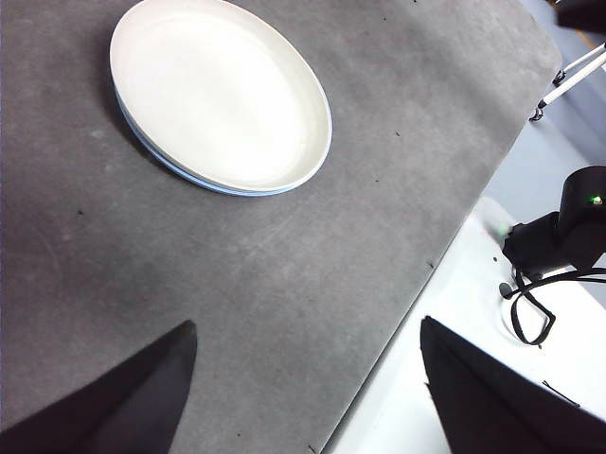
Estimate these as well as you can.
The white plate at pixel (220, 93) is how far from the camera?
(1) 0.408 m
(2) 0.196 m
1
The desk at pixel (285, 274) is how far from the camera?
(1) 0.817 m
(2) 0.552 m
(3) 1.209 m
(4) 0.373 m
4
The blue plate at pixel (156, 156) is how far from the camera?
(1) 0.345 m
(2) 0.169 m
1
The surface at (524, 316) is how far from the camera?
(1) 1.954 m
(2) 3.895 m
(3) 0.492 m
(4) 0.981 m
3
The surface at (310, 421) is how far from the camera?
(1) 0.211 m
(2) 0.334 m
2
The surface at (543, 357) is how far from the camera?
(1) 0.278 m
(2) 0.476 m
2
